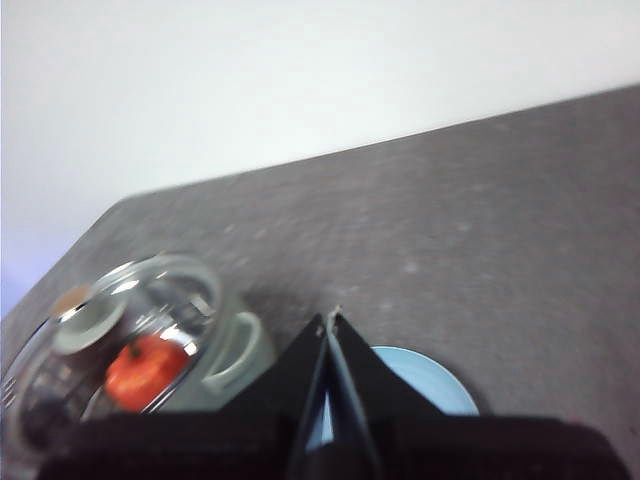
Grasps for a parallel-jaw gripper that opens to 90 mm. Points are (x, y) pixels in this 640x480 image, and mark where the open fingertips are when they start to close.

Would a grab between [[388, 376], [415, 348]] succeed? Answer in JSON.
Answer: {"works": true}

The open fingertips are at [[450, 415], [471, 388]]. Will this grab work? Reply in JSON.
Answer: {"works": true}

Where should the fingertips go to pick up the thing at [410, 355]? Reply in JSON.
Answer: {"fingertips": [[400, 382], [425, 353]]}

